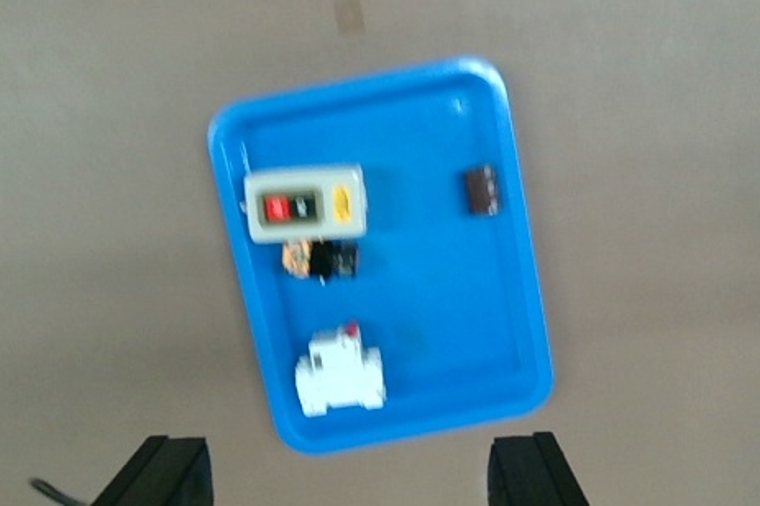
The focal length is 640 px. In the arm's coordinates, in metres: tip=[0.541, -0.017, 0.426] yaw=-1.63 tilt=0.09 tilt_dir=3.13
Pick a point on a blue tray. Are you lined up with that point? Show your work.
Blue tray: at (442, 294)
Where the gripper would land: (378, 213)
Gap right in the picture ≈ 0.059 m
Gap up in the picture ≈ -0.079 m
Picture right, in the arm's axes = (cos(yaw), sin(yaw)) = (cos(-1.63), sin(-1.63)) = (-0.059, -0.998)
Picture up, in the arm's axes = (-sin(yaw), cos(yaw)) = (0.998, -0.059)
Move = gap right * picture right + gap up * picture up = 0.059 * (-0.059, -0.998) + (-0.079) * (0.998, -0.059) = (-0.082, -0.054) m
Goal = tip + move = (0.541, -0.017) + (-0.082, -0.054) = (0.459, -0.071) m
Length of the move = sqrt((-0.082)^2 + (-0.054)^2) = 0.098 m
Lined up (within 0.02 m)? 0.098 >= 0.02, so no
